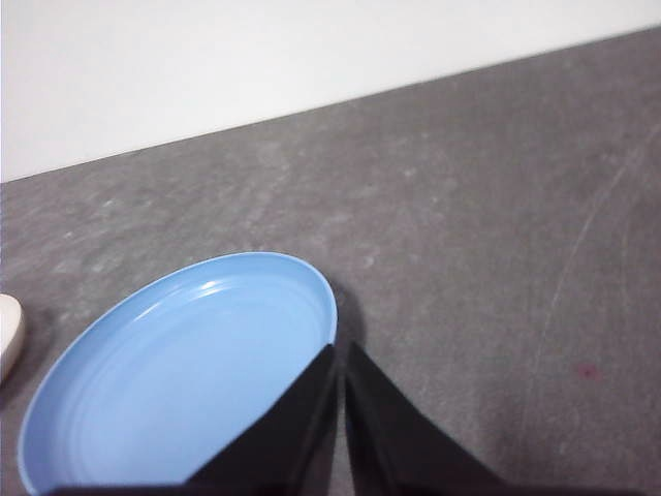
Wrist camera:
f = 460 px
### Depth reading at the spot at <212, 261>? Report lengths in centimeters. Tell me briefly.
36.9 cm from the camera.

### Could you estimate how far the spot at <464, 157> is from the camera? Report lengths in centimeters. Tell me briefly.
That's 45.0 cm.

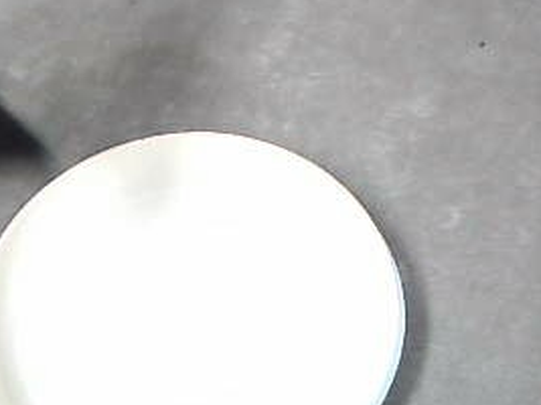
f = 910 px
### Depth reading at the spot at <325, 57>? Report lengths in centimeters. Tell me briefly.
56.4 cm from the camera.

### Could you estimate how far the spot at <450, 1> is from the camera? Report lengths in centimeters. Tell me briefly.
That's 58.1 cm.

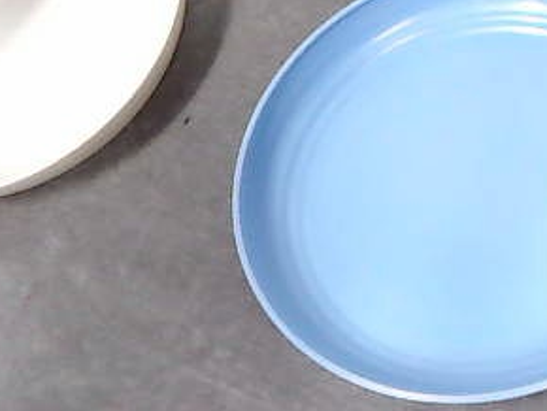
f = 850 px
### Depth reading at the spot at <402, 125>? Report lengths in centimeters. Tell me briefly.
37.4 cm from the camera.

### Could you estimate how far the spot at <238, 78> is from the camera? Report lengths in centimeters. Tell me briefly.
That's 43.0 cm.

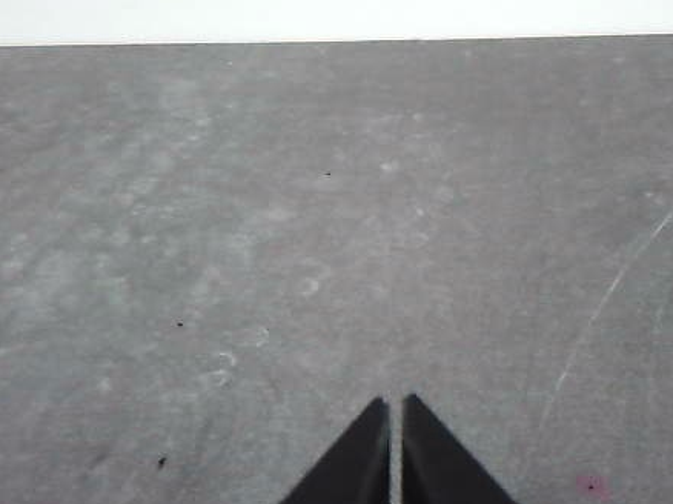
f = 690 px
### Depth reading at the spot at <497, 206>? Report lengths in centimeters. Tell me briefly.
40.9 cm from the camera.

### Could you estimate how far the spot at <609, 45> is from the camera? Report lengths in centimeters. Tell me briefly.
That's 64.0 cm.

